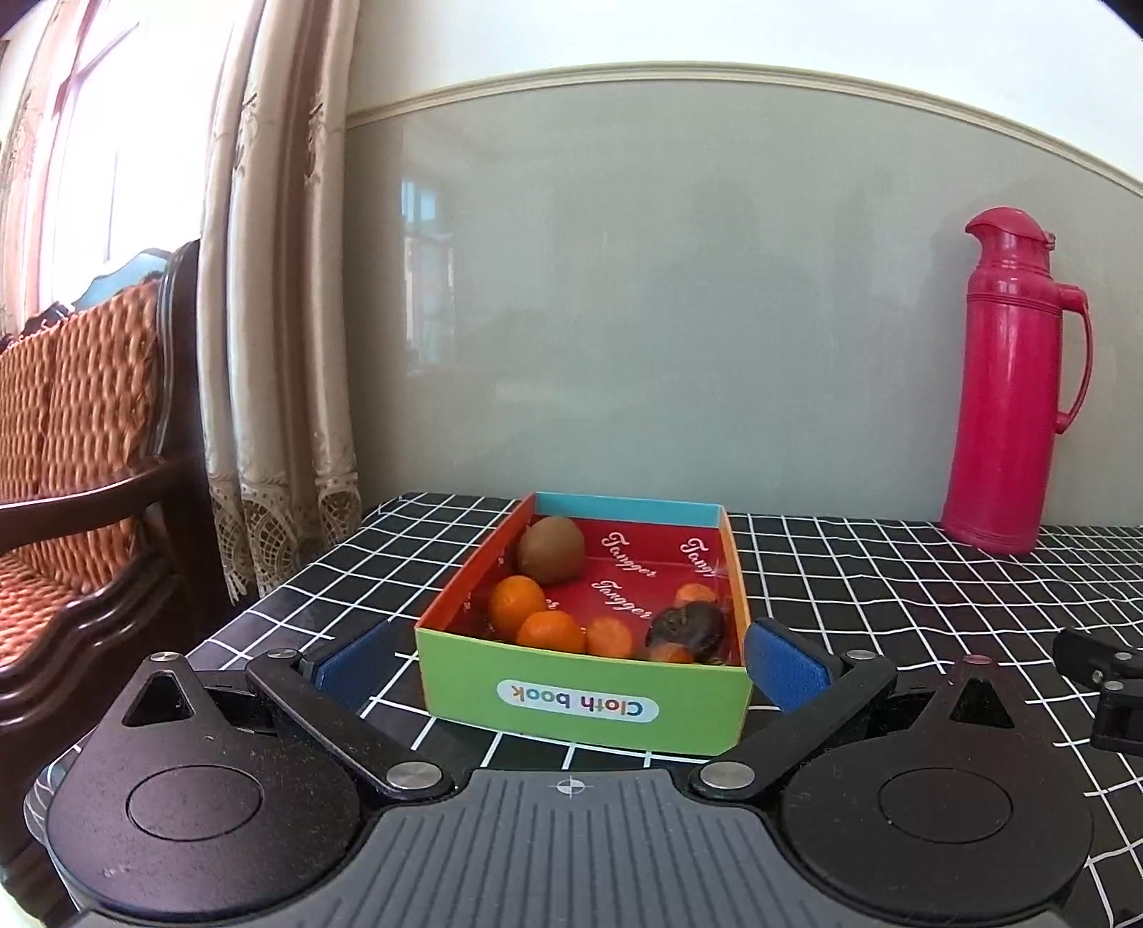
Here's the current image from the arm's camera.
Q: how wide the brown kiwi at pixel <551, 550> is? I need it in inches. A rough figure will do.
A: Probably around 2 inches.
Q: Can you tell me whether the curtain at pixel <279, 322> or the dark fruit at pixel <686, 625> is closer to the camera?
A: The nearer one is the dark fruit.
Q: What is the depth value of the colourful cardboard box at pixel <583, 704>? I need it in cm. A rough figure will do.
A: Its depth is about 24 centimeters.
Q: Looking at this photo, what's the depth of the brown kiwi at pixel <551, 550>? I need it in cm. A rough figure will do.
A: It's roughly 41 centimeters from the lens.
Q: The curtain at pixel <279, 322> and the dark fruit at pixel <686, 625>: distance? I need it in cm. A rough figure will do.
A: It's about 59 centimeters.
